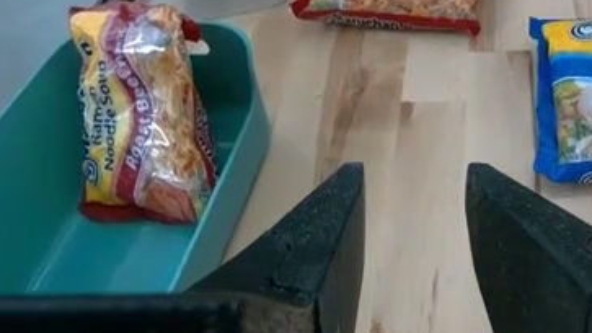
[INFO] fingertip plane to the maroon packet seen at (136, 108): 7.5 inches
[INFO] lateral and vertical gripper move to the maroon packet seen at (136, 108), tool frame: Left 5.8 inches / down 2.3 inches
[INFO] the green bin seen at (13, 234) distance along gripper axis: 6.6 inches
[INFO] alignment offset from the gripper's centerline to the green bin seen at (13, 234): Left 8.8 inches / down 5.2 inches
